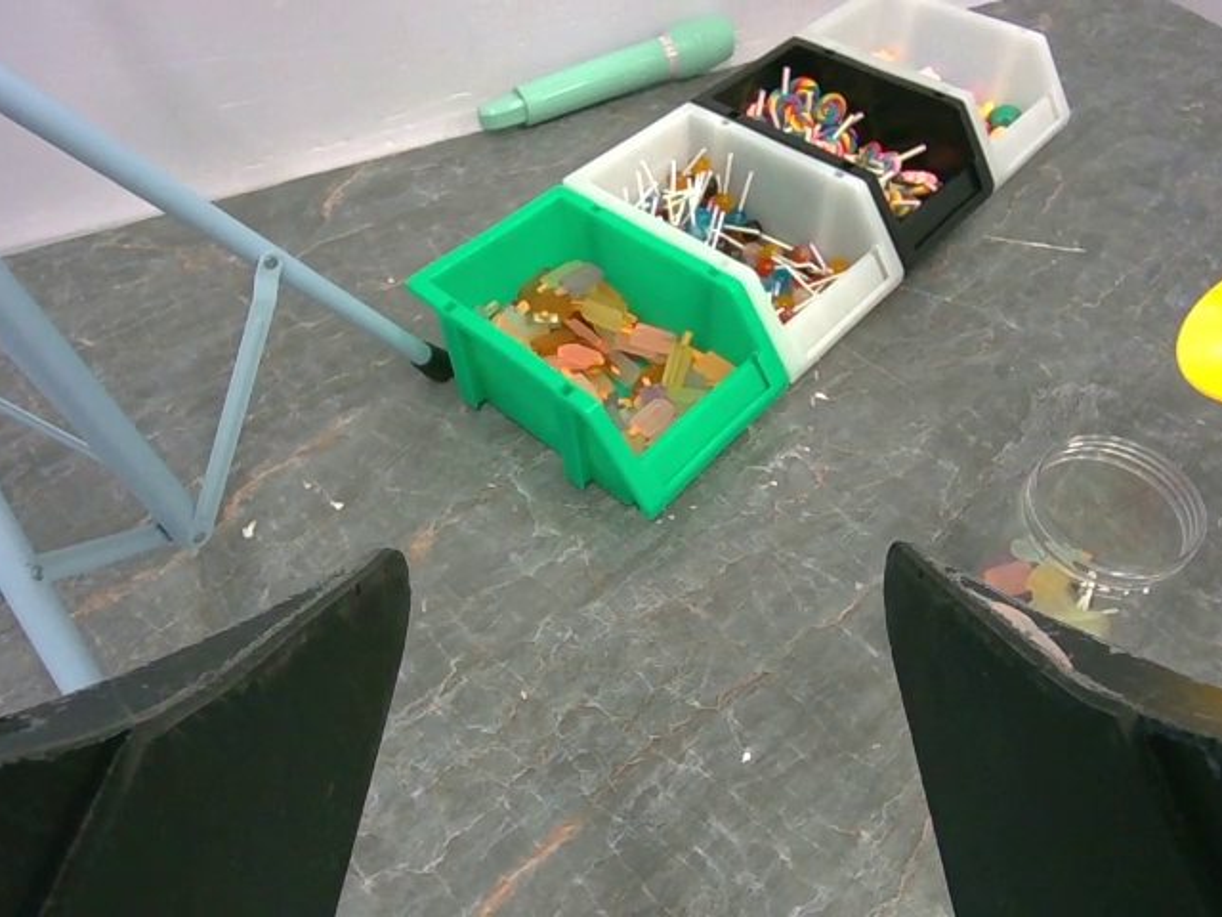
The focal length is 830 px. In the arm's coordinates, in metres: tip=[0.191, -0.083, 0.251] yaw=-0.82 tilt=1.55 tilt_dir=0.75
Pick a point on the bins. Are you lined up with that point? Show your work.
Bins: at (671, 449)
Spot straight below the gripper: (664, 870)
Error right in the image: about 0.006 m
Error up in the image: about 0.187 m
Image right, in the arm's axes = (cos(yaw), sin(yaw)) = (cos(-0.82), sin(-0.82)) = (0.682, -0.731)
Image up, in the arm's axes = (-sin(yaw), cos(yaw)) = (0.731, 0.682)
Move = error right * image right + error up * image up = 0.006 * (0.682, -0.731) + 0.187 * (0.731, 0.682) = (0.141, 0.123) m
Goal = tip + move = (0.191, -0.083) + (0.141, 0.123) = (0.332, 0.040) m
Distance to move = sqrt(0.141^2 + 0.123^2) = 0.187 m
Lined up (within 0.02 m)? 0.187 >= 0.02, so no
